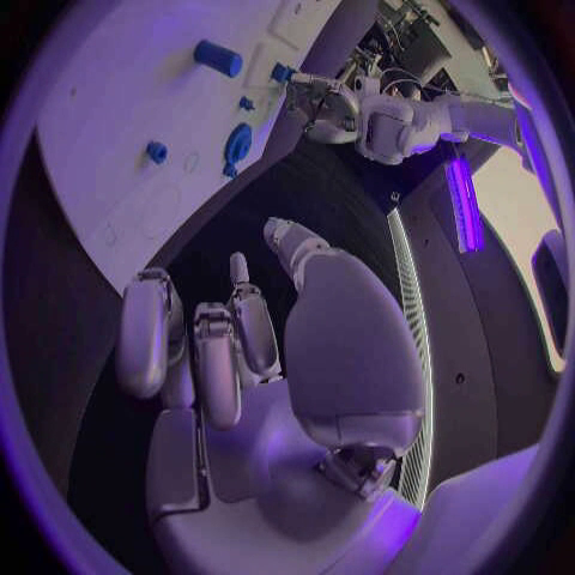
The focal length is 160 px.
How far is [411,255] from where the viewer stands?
171.9 centimetres

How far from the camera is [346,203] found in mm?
1704

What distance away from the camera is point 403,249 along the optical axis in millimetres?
1908

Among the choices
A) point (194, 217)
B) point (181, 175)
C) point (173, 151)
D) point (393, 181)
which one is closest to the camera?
point (173, 151)

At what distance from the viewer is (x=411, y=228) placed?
1908 mm

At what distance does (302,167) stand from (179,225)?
1557 mm

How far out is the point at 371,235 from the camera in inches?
71.03

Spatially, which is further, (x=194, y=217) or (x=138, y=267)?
(x=194, y=217)

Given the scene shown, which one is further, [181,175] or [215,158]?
[215,158]

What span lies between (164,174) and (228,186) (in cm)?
22.0

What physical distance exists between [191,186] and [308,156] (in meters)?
1.844

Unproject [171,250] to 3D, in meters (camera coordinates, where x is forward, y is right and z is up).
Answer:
(0.254, -0.206, 0.054)

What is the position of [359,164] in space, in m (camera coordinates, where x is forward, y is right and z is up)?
(2.315, 1.319, 1.704)

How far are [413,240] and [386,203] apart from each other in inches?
41.45

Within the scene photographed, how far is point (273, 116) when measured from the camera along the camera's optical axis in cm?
28.1

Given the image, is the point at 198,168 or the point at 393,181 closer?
the point at 198,168

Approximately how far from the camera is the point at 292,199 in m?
1.196

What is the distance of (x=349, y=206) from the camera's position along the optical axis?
1.699 metres

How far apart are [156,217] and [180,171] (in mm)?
54

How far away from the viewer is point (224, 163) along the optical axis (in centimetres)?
24.1

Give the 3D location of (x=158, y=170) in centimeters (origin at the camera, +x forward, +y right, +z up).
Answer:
(12.0, -12.8, 9.6)

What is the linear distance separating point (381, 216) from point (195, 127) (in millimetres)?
2922

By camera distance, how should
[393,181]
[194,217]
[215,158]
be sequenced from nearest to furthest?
[215,158] < [194,217] < [393,181]
